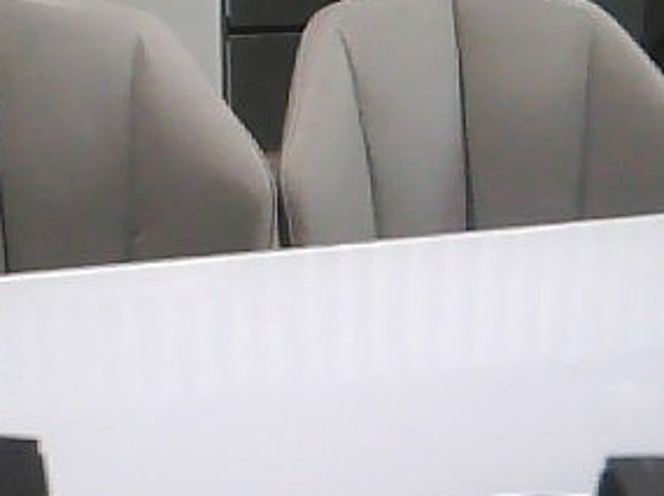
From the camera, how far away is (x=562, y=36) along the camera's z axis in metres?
1.254

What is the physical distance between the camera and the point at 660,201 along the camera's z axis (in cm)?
121.8

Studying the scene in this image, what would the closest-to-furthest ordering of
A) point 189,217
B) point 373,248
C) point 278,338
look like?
point 278,338 < point 373,248 < point 189,217

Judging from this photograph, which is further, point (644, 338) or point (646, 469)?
point (644, 338)

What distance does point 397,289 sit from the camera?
33.50 inches

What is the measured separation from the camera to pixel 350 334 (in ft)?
2.545

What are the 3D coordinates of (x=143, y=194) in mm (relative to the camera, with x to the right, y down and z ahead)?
(-186, -53, 1124)

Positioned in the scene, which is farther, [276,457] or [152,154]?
[152,154]

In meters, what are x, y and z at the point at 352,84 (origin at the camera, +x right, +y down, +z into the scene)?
(0.022, -0.170, 1.192)

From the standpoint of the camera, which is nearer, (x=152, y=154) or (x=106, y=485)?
(x=106, y=485)

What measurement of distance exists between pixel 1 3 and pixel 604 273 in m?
0.648

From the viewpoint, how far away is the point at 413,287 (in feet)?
2.809

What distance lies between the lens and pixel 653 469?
0.339 feet

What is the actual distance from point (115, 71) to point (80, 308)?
382 millimetres

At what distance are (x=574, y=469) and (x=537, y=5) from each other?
0.763 m

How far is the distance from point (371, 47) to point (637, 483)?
3.720ft

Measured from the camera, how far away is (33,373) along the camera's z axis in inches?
28.06

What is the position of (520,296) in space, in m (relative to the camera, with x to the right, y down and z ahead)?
(0.139, 0.036, 0.841)

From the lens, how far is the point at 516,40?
4.122ft

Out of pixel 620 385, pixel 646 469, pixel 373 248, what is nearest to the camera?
pixel 646 469

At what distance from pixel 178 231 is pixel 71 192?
0.378ft

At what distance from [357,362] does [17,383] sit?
212 millimetres

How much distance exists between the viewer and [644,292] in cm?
85.4
